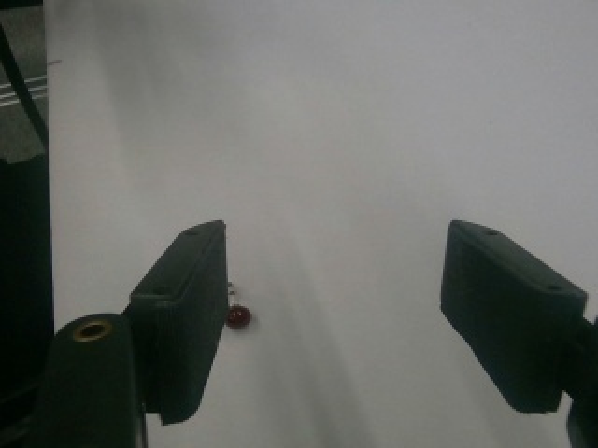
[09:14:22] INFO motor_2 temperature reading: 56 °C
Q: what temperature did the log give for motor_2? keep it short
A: 56 °c
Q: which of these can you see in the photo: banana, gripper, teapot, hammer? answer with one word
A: gripper
Q: From the camera, how far is point (550, 361)?
A: 71 mm
Q: Can you estimate how far the spot near (238, 316) is from point (359, 243)?
A: 66 mm
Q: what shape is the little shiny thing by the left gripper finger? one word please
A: round
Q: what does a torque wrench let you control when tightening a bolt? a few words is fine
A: how tight it gets
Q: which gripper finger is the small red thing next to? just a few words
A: the left one
